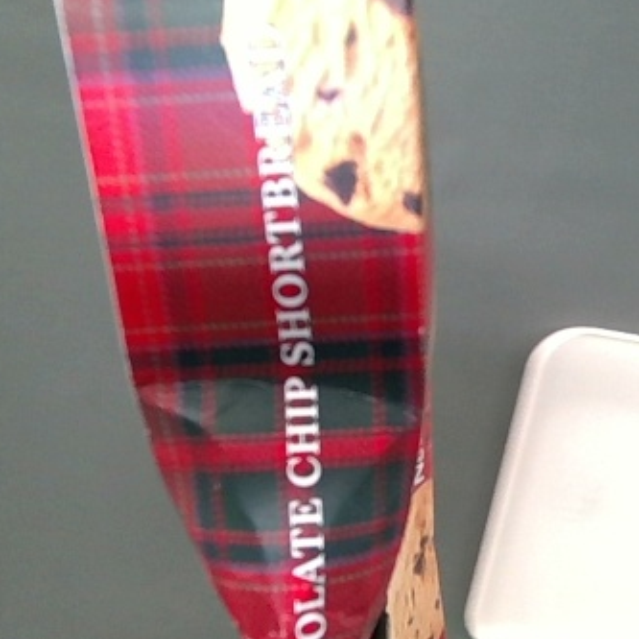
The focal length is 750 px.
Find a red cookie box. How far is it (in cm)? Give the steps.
Pixel: (275, 354)
Edges: (138, 402), (426, 355)
Span in the image = sqrt((426 - 138)**2 + (402 - 355)**2) = 292 px
Physical span ~ 3.6 cm
Distance from the camera = focal length * physical span / span in the image = 750 * 3.6 / 292 = 9.2 cm
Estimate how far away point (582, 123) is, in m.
0.454
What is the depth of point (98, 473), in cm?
53.5
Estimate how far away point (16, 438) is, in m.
0.525
